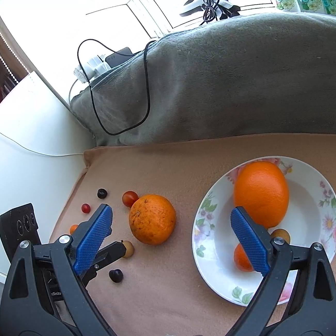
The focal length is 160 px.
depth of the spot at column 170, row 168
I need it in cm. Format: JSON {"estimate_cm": 30.2}
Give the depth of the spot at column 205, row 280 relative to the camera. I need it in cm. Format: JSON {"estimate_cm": 13.4}
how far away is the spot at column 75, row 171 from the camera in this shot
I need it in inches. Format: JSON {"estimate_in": 18.4}
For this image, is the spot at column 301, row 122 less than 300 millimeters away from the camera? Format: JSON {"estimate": true}
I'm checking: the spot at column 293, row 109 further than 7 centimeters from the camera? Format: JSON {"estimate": true}
